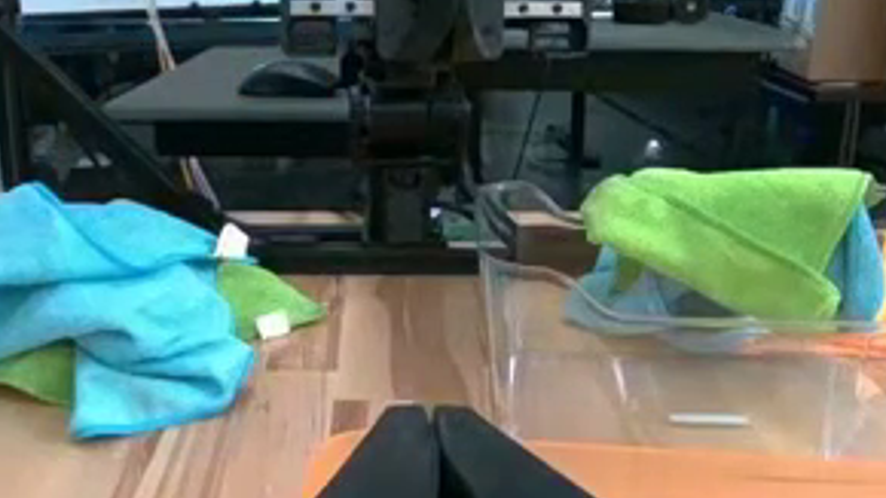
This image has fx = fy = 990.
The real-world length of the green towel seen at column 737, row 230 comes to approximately 10.4 cm.
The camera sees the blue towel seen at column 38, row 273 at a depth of 53.2 cm.
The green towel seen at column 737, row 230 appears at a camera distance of 44.4 cm.
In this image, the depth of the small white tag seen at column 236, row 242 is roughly 68.0 cm.
